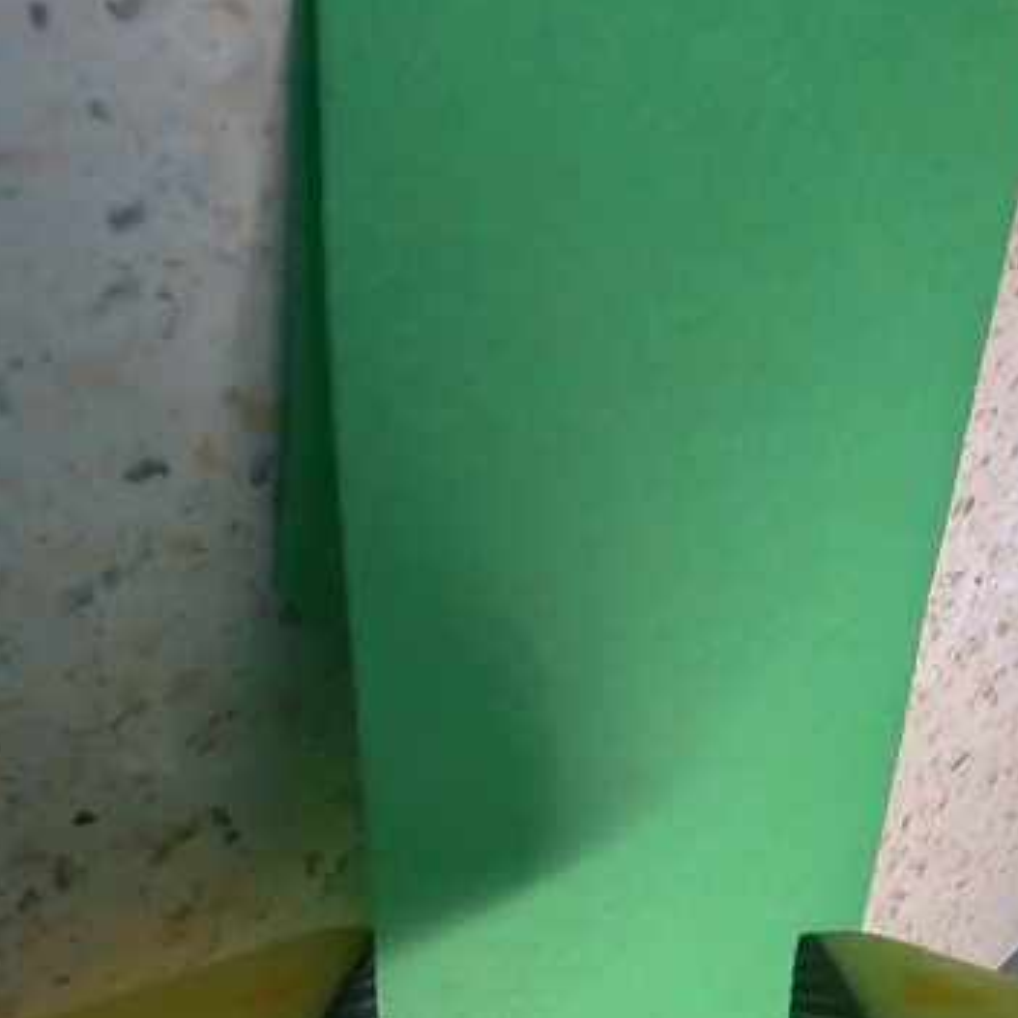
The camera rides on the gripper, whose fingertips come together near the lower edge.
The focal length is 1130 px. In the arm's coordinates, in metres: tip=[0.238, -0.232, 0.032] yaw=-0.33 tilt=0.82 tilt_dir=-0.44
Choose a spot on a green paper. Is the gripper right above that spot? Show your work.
Green paper: at (639, 456)
Where the gripper would land: (452, 870)
Offset right in the image ~ 0.027 m
Offset up in the image ~ 0.032 m
Image right, in the arm's axes = (cos(yaw), sin(yaw)) = (cos(-0.33), sin(-0.33)) = (0.946, -0.324)
Image up, in the arm's axes = (-sin(yaw), cos(yaw)) = (0.324, 0.946)
Move = offset right * image right + offset up * image up = 0.027 * (0.946, -0.324) + 0.032 * (0.324, 0.946) = (0.036, 0.022) m
Goal = tip + move = (0.238, -0.232) + (0.036, 0.022) = (0.274, -0.210) m
Length of the move = sqrt(0.036**2 + 0.022**2) = 0.042 m
Lined up (within 0.02 m)? 0.042 >= 0.02, so no
